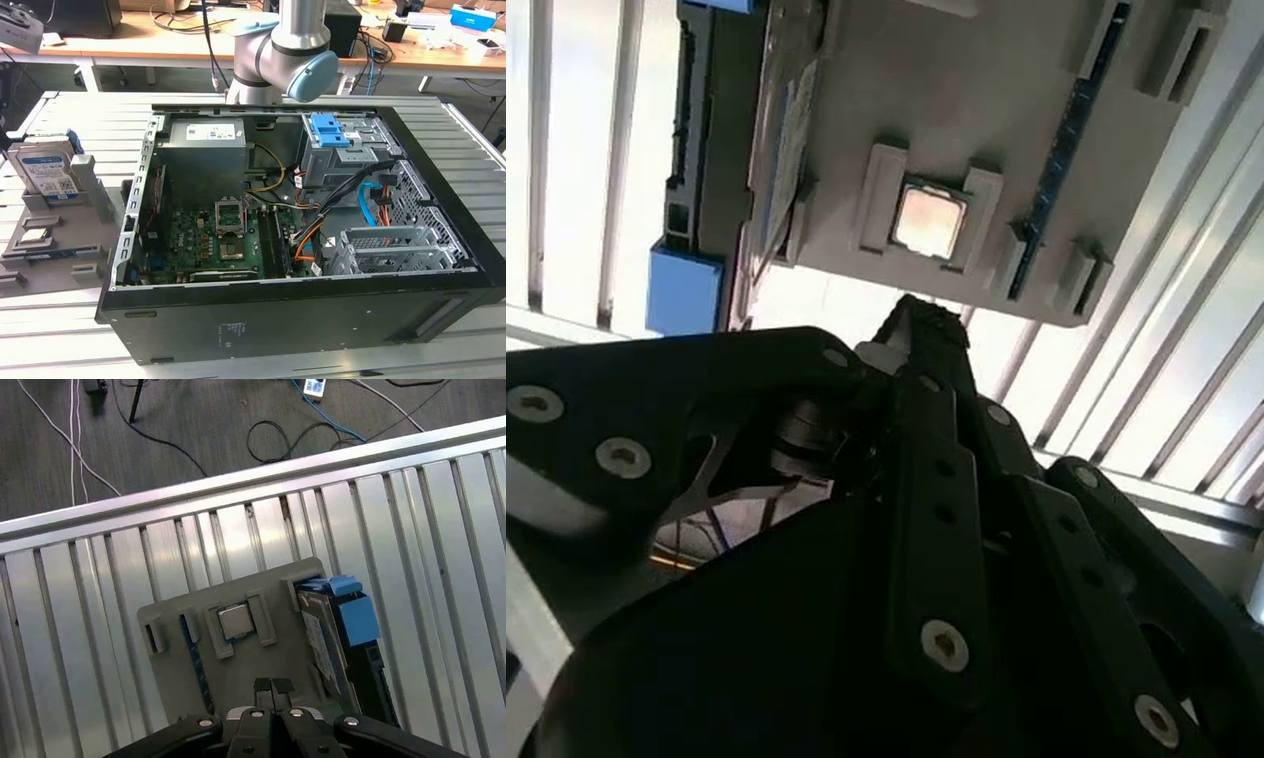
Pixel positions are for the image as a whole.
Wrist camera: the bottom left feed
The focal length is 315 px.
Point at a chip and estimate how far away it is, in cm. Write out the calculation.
Position in the image: (235, 621)
Edges: (231, 606), (240, 637)
Size in the image = √((240 − 231)² + (637 − 606)²) = 32 px
Actual size ≈ 3.3 cm
Distance = focal length × actual size / size in the image = 315 × 3.3 / 32 = 32.5 cm
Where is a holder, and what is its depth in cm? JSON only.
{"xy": [171, 625], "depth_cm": 33.5}
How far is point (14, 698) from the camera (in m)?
0.340
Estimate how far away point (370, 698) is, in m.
0.191
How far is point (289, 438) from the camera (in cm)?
121.0
